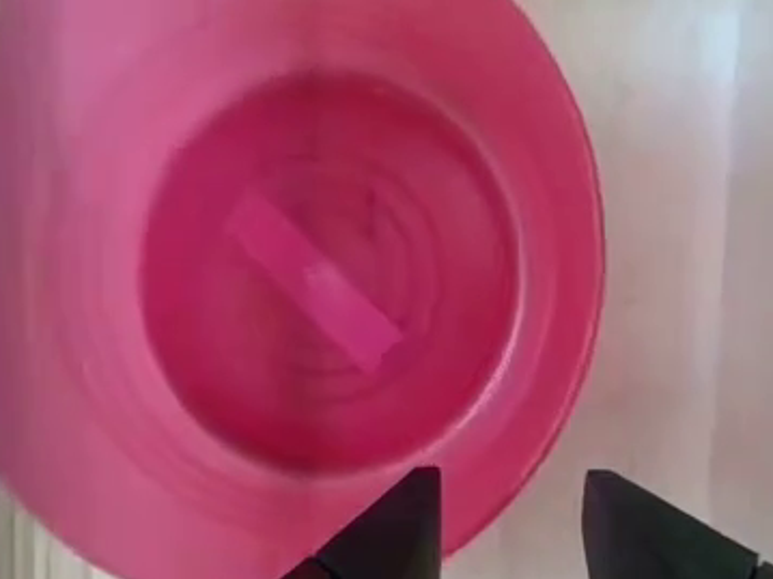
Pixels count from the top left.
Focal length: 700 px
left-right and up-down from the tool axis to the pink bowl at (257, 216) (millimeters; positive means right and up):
[-56, 39]
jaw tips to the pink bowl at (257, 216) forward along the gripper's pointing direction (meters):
0.07
